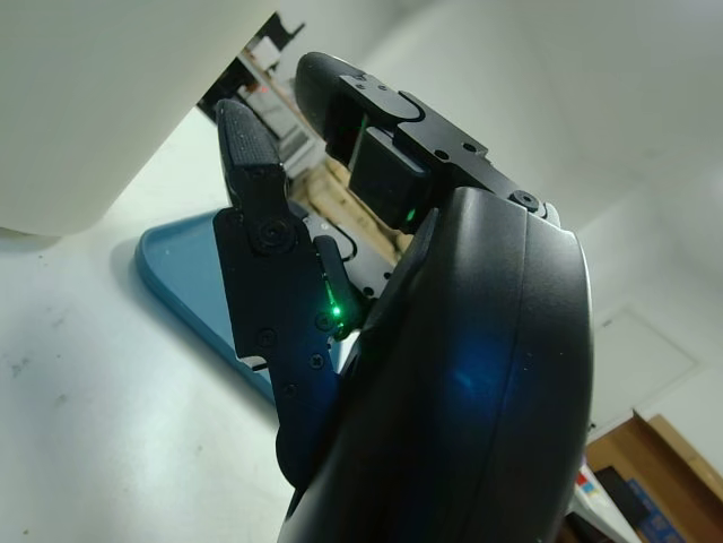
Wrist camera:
Estimate depth: the tray at (186, 284).
From the lens, the tray at (186, 284) is about 22.5 centimeters away.
Compute the depth of the spot at pixel (303, 453) in camera coordinates.
The spot at pixel (303, 453) appears at a camera distance of 7.1 centimeters.
What is the distance between the camera and the spot at pixel (36, 513)?
In camera coordinates, the spot at pixel (36, 513) has a depth of 10.5 centimeters.
Depth estimate for the spot at pixel (118, 342), please.
Seen from the camera, the spot at pixel (118, 342) lies at a depth of 16.8 centimeters.
